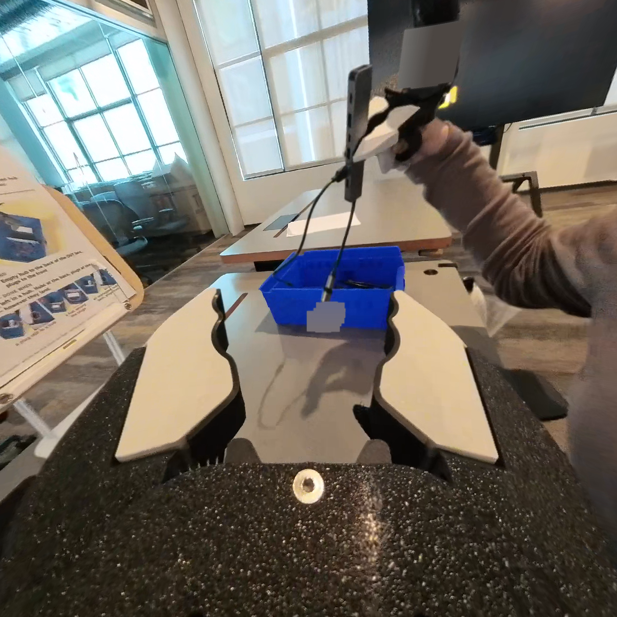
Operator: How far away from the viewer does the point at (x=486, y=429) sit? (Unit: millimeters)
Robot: 62 millimeters
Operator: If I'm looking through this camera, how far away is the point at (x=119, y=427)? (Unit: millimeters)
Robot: 62 millimeters
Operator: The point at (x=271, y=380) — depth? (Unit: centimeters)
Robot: 46.8 centimeters
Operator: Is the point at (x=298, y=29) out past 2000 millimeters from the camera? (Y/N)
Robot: Y
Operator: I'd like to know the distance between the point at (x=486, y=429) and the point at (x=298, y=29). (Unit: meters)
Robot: 4.628 meters
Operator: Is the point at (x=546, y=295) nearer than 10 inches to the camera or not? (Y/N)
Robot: N
